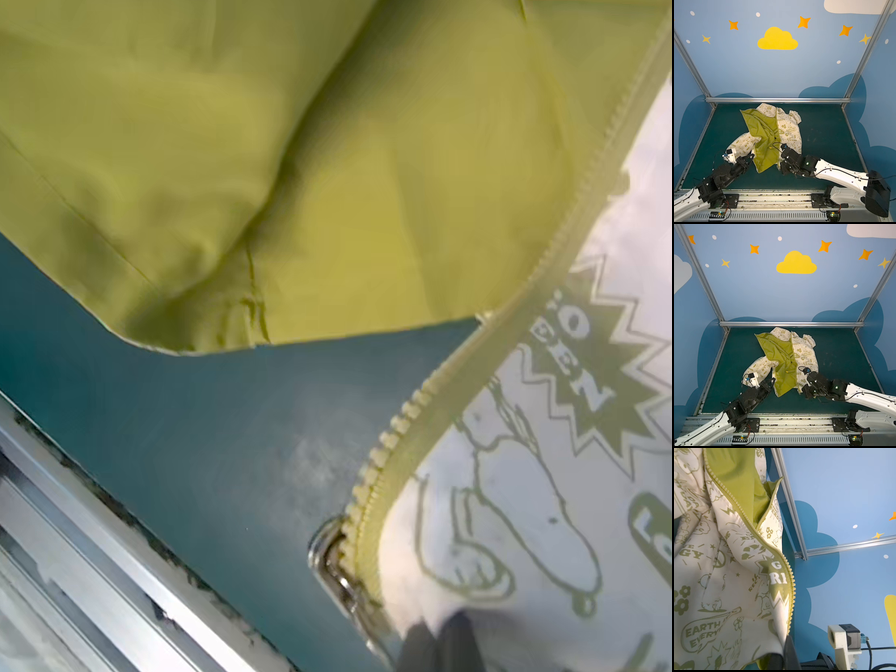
Query: Based on this photo, what's the distance between point (278, 252) and point (42, 365) in m? Reply in plain English.
Result: That's roughly 0.158 metres.
Query: Based on this photo, what's the distance between point (322, 366) and point (166, 403) in m? Reply in plain English.
Result: That's roughly 0.085 metres.
Query: Based on this photo, what's the distance between point (194, 659) and point (296, 539) in m? Reply in plain English.
Result: That's roughly 0.073 metres.
Query: How far does the camera sit from point (296, 539) in m? Reply in plain English.
Result: Roughly 0.233 metres from the viewpoint.
